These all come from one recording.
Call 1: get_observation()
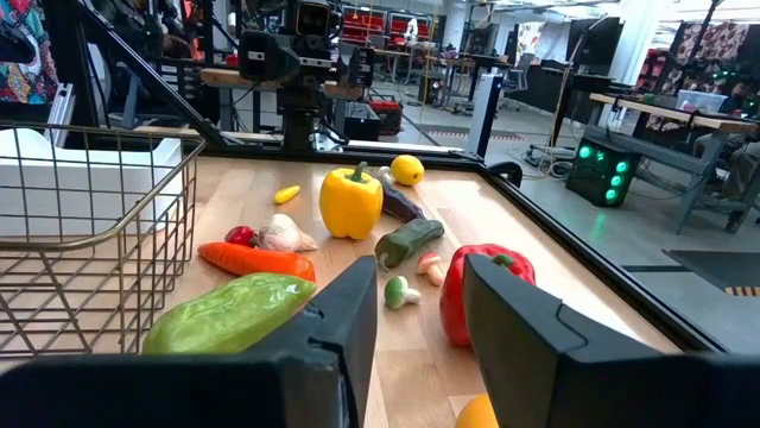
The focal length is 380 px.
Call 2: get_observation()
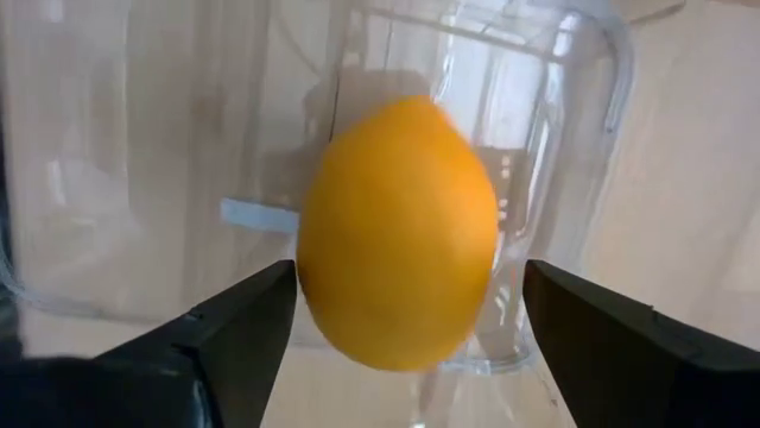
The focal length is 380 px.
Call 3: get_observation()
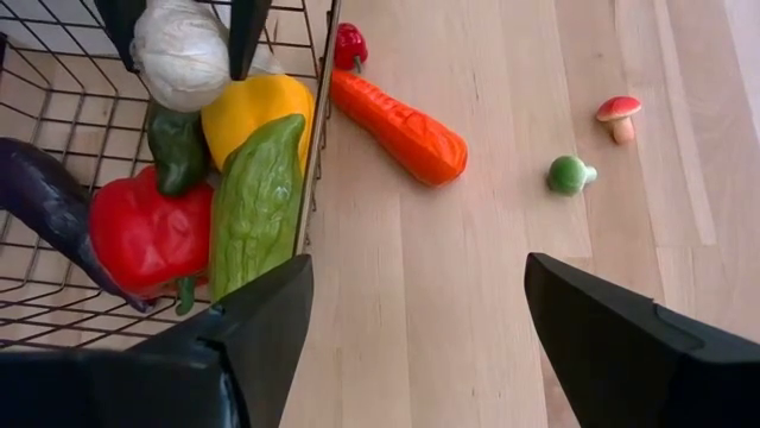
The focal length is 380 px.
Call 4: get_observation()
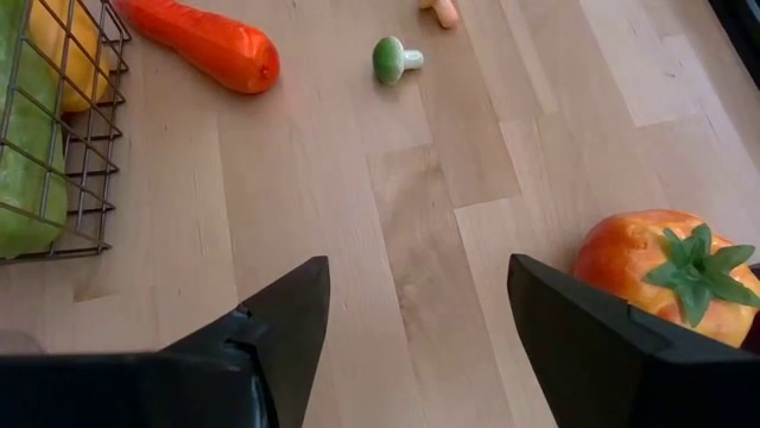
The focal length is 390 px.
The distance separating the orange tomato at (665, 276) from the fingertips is 14.3 cm.
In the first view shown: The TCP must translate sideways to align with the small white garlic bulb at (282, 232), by 11.0 cm left.
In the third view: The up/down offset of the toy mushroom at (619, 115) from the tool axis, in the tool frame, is 2.5 cm up.
